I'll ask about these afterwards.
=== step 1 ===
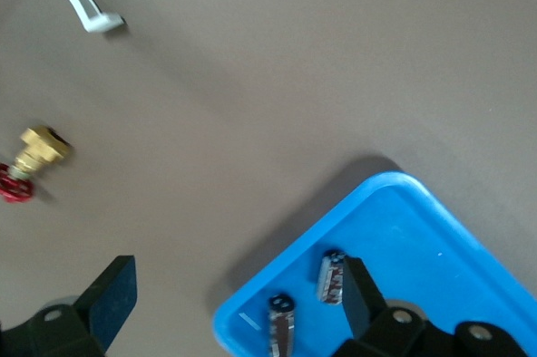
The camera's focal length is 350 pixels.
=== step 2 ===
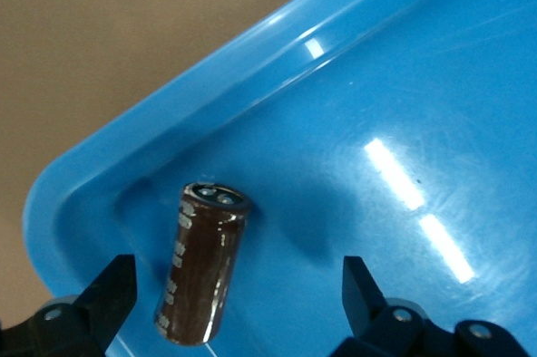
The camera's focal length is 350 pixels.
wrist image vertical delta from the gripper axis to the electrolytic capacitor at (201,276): up by 14 mm
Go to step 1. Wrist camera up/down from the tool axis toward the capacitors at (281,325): down
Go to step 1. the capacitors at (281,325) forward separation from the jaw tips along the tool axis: 181 mm
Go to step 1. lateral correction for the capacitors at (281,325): right by 31 mm
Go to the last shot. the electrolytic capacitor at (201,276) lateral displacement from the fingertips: left by 13 mm
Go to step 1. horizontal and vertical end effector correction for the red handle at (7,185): left by 238 mm, up by 6 mm
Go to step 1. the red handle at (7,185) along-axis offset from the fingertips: 176 mm
